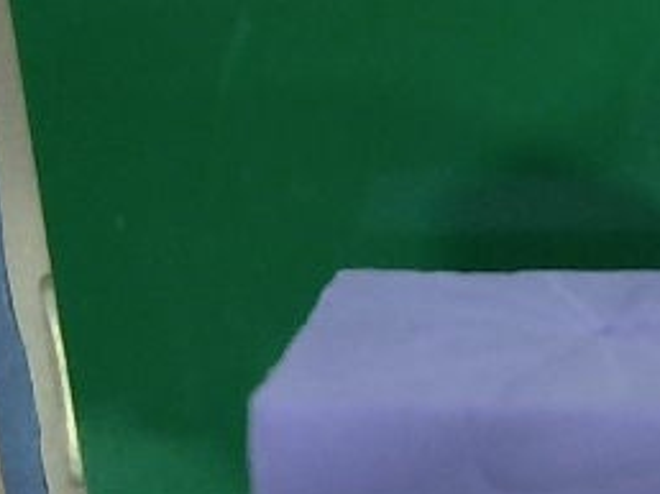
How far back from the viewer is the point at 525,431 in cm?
10.7

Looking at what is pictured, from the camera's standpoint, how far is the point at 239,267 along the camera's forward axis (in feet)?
0.572

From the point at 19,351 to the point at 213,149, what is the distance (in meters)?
0.112

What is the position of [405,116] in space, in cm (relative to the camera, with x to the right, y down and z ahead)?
(1.1, -1.8, 16.6)

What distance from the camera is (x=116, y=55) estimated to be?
17.1 cm

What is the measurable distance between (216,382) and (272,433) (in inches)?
2.69

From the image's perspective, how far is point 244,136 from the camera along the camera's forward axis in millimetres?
171

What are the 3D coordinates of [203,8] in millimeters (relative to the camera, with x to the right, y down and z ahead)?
(-18, -34, 168)

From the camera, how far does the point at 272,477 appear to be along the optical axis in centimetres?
11.1

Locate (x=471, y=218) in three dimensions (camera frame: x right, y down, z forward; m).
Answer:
(0.020, -0.004, 0.168)

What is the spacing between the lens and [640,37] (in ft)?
0.520

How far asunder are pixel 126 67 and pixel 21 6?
0.056 ft

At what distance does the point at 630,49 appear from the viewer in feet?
0.522

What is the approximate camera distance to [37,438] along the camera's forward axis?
269mm

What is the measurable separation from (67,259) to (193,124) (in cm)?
2.8

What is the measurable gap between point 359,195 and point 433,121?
0.015 metres

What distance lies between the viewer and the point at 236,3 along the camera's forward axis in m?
0.167

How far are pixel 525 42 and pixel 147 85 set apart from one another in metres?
0.054
